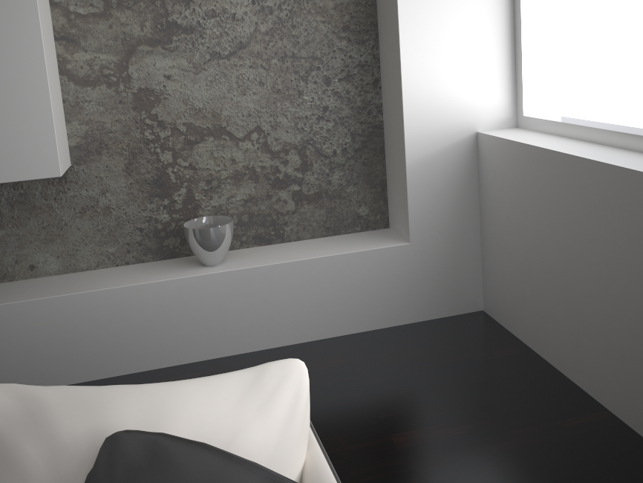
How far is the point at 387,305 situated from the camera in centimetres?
309

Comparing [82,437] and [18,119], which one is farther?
[18,119]

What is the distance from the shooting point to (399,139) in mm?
2960

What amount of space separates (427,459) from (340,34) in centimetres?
185

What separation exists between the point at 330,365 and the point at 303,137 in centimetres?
104

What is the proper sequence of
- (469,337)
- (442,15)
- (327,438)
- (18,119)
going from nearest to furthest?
(327,438) → (18,119) → (442,15) → (469,337)

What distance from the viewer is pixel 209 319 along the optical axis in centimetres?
290

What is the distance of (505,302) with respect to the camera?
298 centimetres

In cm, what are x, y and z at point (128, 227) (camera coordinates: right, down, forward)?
(-87, -7, 299)

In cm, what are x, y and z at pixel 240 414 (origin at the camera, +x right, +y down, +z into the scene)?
(-12, 26, 106)

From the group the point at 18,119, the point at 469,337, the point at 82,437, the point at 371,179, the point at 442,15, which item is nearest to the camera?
the point at 82,437

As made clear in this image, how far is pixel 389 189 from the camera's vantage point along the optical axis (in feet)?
10.5

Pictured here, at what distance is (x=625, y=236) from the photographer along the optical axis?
6.85ft

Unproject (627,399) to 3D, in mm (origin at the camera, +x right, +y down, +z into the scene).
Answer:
(1013, 515, 2238)

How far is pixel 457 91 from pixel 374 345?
3.91 ft

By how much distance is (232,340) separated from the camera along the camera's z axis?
2.96 metres

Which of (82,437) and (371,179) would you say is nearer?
(82,437)

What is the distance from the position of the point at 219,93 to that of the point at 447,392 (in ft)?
5.21

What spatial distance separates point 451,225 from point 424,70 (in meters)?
0.73

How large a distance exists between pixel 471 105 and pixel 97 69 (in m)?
1.67

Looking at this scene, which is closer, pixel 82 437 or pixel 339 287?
pixel 82 437

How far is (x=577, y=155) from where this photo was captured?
2.26 meters

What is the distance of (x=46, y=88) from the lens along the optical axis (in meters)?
2.49
